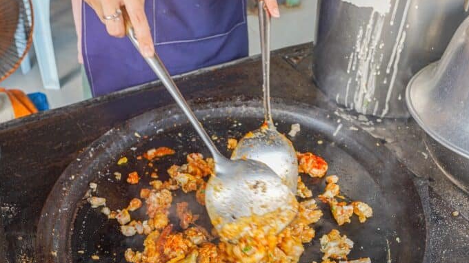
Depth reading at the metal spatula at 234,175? 727 mm.
